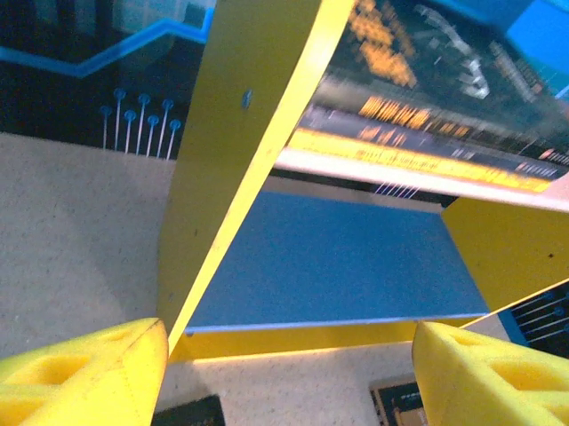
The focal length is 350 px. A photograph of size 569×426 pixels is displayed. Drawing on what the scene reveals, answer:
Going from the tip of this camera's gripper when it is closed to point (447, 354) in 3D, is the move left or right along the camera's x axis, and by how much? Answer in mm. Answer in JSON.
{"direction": "right", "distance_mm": 34}

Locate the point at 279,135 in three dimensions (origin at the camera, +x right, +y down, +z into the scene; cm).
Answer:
(-0.2, -3.5, 15.8)

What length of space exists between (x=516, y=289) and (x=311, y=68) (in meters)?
0.550

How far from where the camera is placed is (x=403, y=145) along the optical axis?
0.182 metres

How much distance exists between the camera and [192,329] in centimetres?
36.1

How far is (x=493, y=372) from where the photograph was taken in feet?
0.210

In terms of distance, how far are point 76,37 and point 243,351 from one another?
49.3 cm

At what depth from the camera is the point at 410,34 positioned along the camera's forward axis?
0.204 m

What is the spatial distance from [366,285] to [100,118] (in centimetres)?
50.1

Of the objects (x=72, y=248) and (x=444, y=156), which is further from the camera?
(x=72, y=248)

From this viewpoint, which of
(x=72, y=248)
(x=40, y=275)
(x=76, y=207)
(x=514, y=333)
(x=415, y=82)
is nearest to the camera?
(x=415, y=82)

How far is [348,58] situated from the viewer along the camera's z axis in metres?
0.158

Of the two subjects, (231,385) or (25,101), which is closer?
(231,385)

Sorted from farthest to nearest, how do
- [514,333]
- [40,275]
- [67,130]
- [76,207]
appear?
1. [514,333]
2. [67,130]
3. [76,207]
4. [40,275]

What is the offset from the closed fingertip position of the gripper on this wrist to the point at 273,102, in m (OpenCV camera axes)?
(-0.006, -0.082, 0.057)

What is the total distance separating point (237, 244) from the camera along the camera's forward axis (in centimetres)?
44.1

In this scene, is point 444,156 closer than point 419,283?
Yes

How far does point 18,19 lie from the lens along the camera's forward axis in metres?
0.436

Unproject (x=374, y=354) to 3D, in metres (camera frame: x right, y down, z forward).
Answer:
(0.155, 0.245, 0.593)

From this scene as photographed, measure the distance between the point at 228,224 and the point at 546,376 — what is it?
168mm

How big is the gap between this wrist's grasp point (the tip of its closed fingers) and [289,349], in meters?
0.467

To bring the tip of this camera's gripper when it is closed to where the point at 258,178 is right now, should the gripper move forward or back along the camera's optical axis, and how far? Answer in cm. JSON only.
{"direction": "forward", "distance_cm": 8.7}

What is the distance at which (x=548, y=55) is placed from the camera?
2.016ft

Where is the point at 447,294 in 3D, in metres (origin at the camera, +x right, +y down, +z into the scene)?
(0.257, 0.129, 0.542)

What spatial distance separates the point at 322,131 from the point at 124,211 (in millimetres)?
487

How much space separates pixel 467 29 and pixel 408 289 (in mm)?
365

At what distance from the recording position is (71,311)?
448 mm
